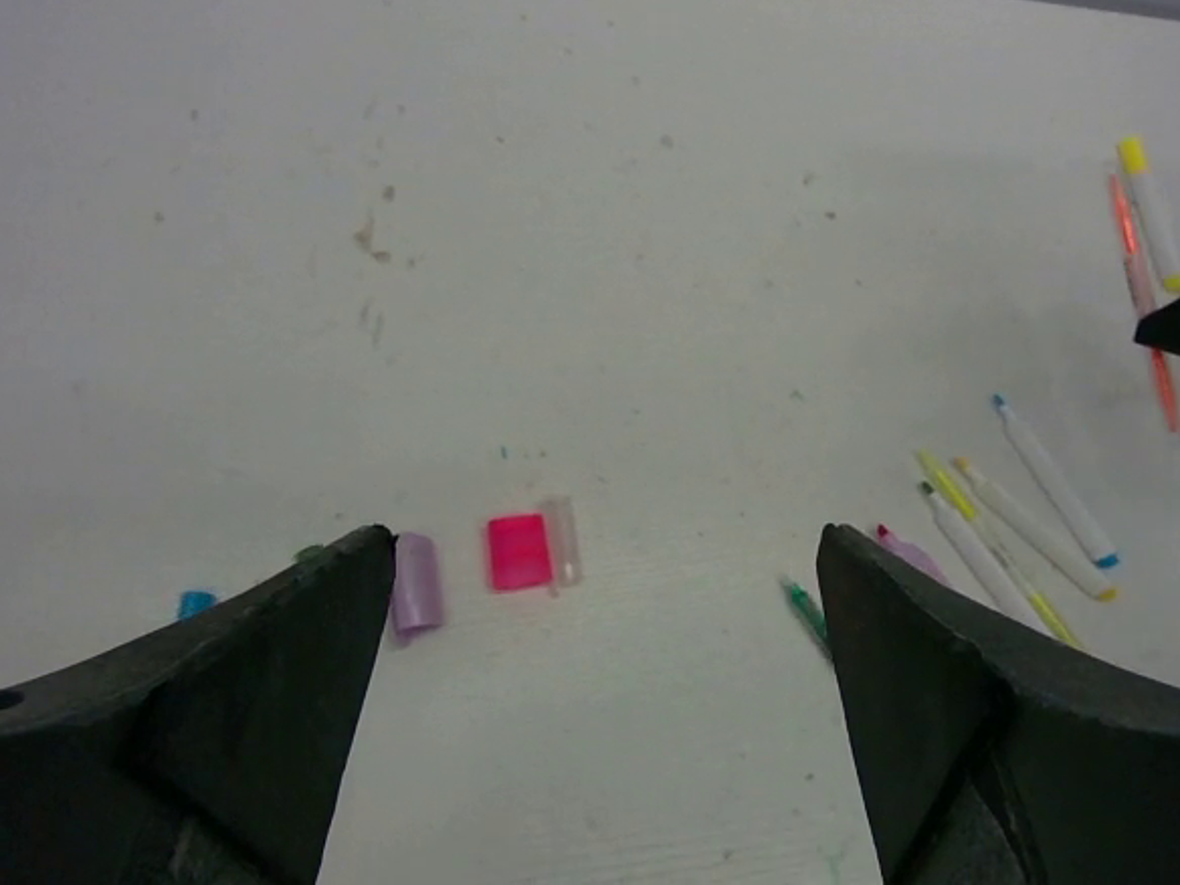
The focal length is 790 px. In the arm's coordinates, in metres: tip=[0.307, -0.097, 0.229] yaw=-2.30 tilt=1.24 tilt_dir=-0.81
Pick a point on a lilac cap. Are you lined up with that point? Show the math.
Lilac cap: at (415, 597)
Going straight down, the gripper lands at: (519, 645)
Gap right in the picture ≈ -0.045 m
Gap up in the picture ≈ 0.016 m
Picture right, in the arm's axes = (cos(yaw), sin(yaw)) = (cos(-2.30), sin(-2.30)) = (-0.666, -0.746)
Picture up, in the arm's axes = (-sin(yaw), cos(yaw)) = (0.746, -0.666)
Move = gap right · picture right + gap up · picture up = -0.045 · (-0.666, -0.746) + 0.016 · (0.746, -0.666) = (0.042, 0.023) m
Goal = tip + move = (0.307, -0.097) + (0.042, 0.023) = (0.349, -0.074) m
Length of the move = √(0.042² + 0.023²) = 0.048 m
Lined up (within 0.02 m)? 0.048 ≥ 0.02, so no
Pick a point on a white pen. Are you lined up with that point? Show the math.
White pen: at (1088, 532)
Going straight down, the gripper lands at: (519, 645)
Gap right in the picture ≈ 0.312 m
Gap up in the picture ≈ 0.068 m
Picture right, in the arm's axes = (cos(yaw), sin(yaw)) = (cos(-2.30), sin(-2.30)) = (-0.666, -0.746)
Picture up, in the arm's axes = (-sin(yaw), cos(yaw)) = (0.746, -0.666)
Move = gap right · picture right + gap up · picture up = 0.312 · (-0.666, -0.746) + 0.068 · (0.746, -0.666) = (-0.157, -0.278) m
Goal = tip + move = (0.307, -0.097) + (-0.157, -0.278) = (0.150, -0.375) m
Length of the move = √((-0.157)² + (-0.278)²) = 0.319 m
Lined up (within 0.02 m)? 0.319 ≥ 0.02, so no
